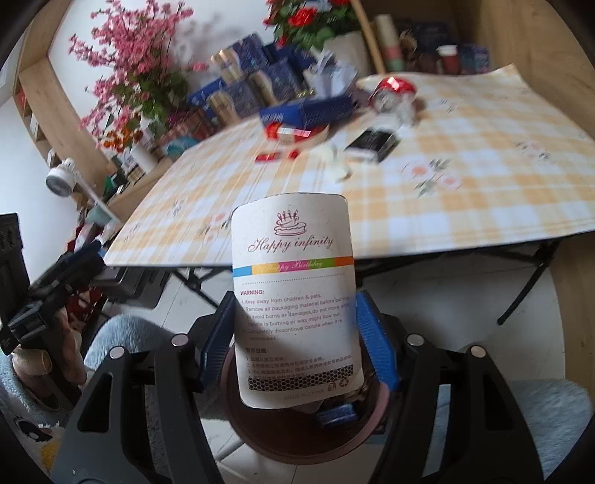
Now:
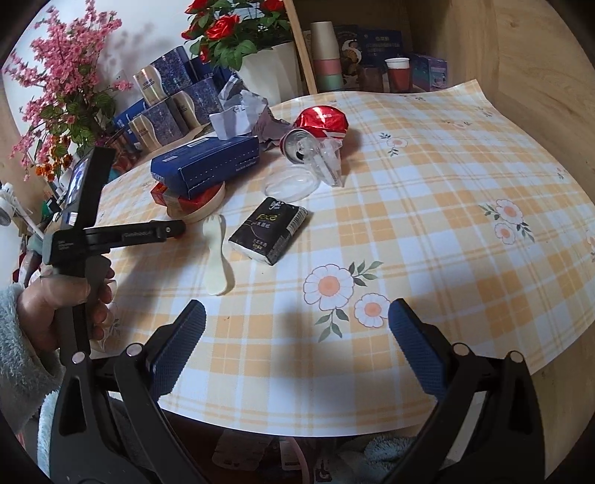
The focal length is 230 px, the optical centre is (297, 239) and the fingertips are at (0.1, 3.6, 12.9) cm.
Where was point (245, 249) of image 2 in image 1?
[359, 153]
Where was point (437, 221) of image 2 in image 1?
[483, 145]
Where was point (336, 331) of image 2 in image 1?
[428, 192]
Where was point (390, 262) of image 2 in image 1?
[456, 161]
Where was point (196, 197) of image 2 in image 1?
[310, 130]
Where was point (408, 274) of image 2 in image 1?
[468, 167]
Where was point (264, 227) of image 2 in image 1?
[371, 140]
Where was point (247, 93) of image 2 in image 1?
[343, 63]
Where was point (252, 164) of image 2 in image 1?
[347, 116]
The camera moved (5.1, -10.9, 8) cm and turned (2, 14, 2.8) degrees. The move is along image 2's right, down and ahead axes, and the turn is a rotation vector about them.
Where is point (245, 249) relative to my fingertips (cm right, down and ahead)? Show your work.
Match in image 1: (359, 153)
Lens distortion: too large to triangulate
Estimated depth ≈ 19.5 cm
Right of the camera = (x − centre x) × depth ÷ focal length = (245 − 297) × 19.5 ÷ 230 = -4.4 cm
Down from the camera = (y − centre y) × depth ÷ focal length = (249 − 239) × 19.5 ÷ 230 = 0.8 cm
From the fingertips = (right, down, depth) − fingertips = (-4.4, 0.8, 19.5) − (0.1, 3.6, 12.9) = (-4.5, -2.8, 6.6) cm
Between the fingers? no
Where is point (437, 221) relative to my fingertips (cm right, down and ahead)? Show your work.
Match in image 1: (483, 145)
Lens distortion: too large to triangulate
Estimated depth ≈ 18.3 cm
Right of the camera ≈ 12.9 cm
Down from the camera ≈ -1.6 cm
From the fingertips = (right, down, depth) − fingertips = (12.9, -1.6, 18.3) − (0.1, 3.6, 12.9) = (12.8, -5.2, 5.4) cm
Between the fingers? no
